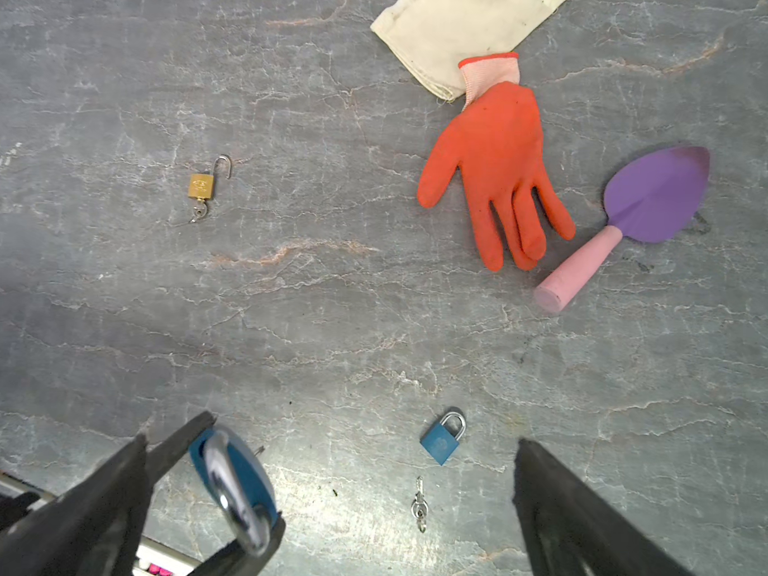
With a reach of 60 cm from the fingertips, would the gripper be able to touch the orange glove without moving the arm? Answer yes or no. Yes
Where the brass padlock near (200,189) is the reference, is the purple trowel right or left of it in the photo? Right
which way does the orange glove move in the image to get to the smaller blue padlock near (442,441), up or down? Down
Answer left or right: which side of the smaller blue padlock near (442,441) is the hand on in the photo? Left
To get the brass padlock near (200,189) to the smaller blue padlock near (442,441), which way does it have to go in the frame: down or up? Down
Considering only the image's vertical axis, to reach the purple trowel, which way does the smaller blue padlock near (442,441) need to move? Up
